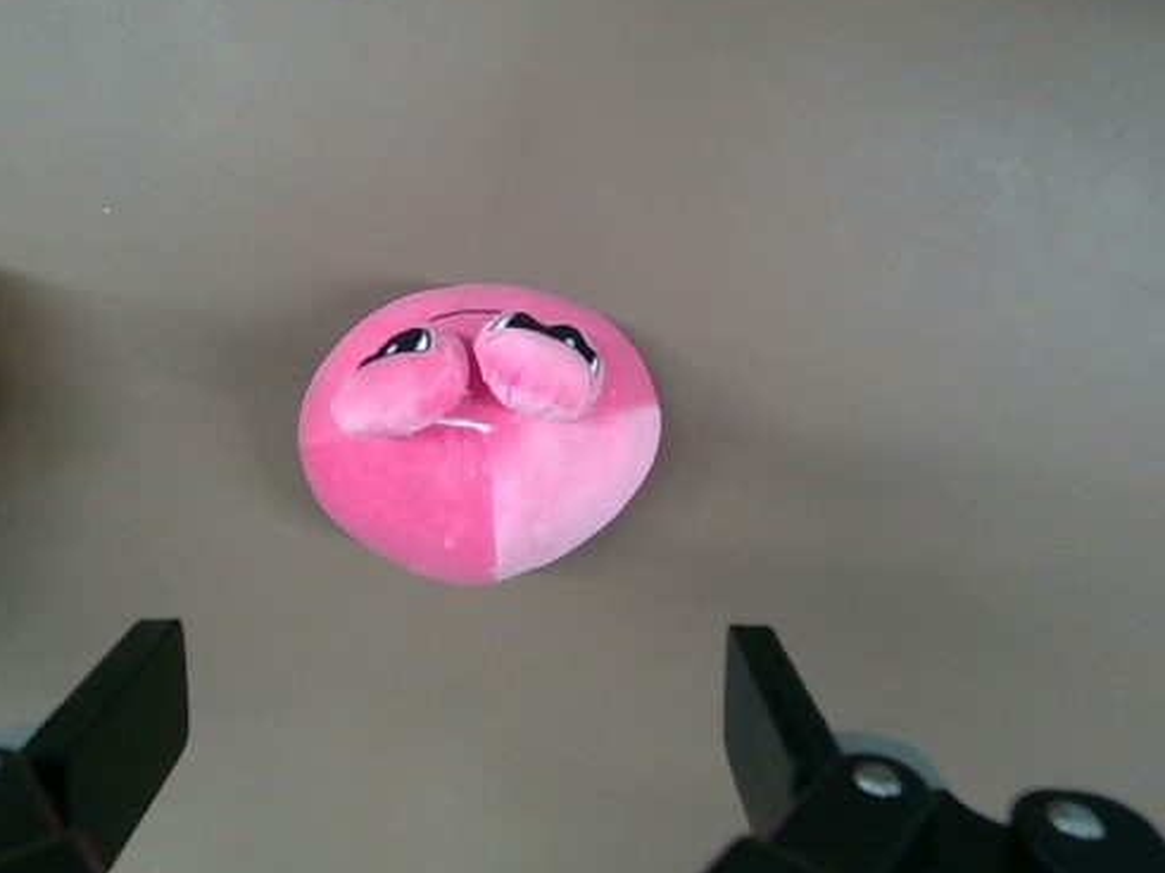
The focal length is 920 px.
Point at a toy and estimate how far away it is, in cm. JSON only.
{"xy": [481, 426], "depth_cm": 40.9}
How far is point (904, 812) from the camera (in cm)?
9.9
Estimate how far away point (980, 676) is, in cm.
57.7
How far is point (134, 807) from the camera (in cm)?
12.8
